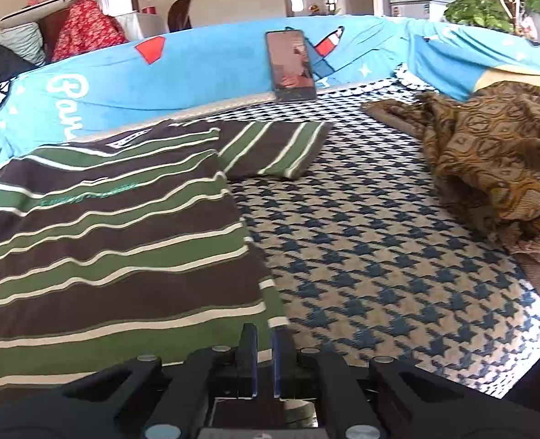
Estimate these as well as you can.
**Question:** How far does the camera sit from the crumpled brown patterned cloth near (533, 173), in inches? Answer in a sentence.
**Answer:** The camera sees the crumpled brown patterned cloth near (533, 173) at a depth of 7.6 inches.

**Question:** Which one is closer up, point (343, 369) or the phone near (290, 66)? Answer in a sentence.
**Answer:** The nearer to the camera, of point (343, 369) and the phone near (290, 66), is point (343, 369).

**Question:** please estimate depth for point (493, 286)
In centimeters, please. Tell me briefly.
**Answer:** The range from the camera to point (493, 286) is 21.1 centimeters.

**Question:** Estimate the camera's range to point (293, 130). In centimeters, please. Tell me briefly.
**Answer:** The distance from the camera to point (293, 130) is 45.0 centimeters.

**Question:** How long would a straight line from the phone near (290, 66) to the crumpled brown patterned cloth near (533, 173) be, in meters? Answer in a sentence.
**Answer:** The estimated distance from the crumpled brown patterned cloth near (533, 173) to the phone near (290, 66) is 0.501 meters.

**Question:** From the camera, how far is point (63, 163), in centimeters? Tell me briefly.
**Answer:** Point (63, 163) has a depth from the camera of 42.0 centimeters.

